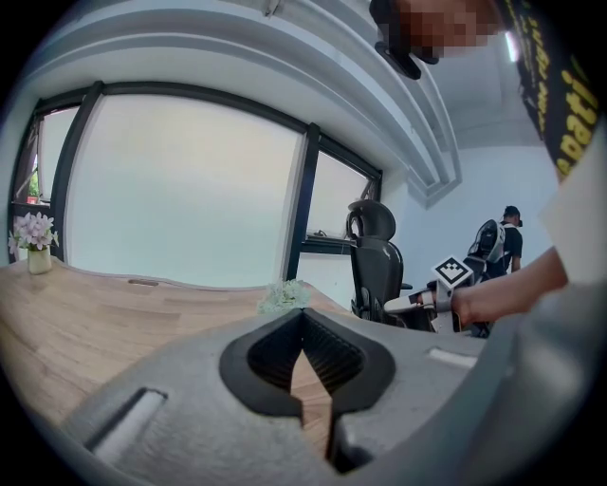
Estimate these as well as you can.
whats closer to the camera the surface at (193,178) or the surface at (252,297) surface at (252,297)
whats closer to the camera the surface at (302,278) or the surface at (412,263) surface at (302,278)
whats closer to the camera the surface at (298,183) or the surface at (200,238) surface at (200,238)
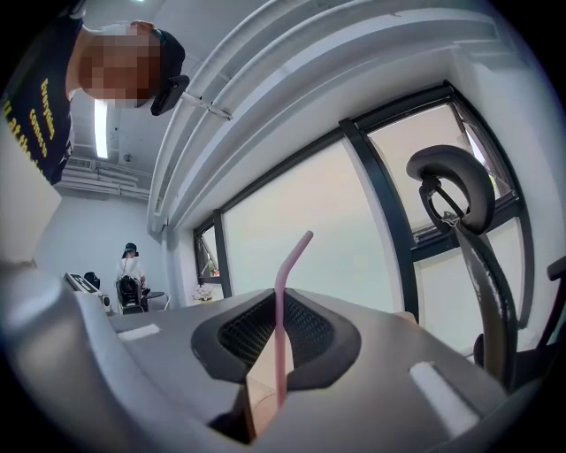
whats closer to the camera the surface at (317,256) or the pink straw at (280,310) pink straw at (280,310)
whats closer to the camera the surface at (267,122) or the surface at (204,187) surface at (267,122)
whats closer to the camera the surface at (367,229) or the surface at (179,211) surface at (367,229)
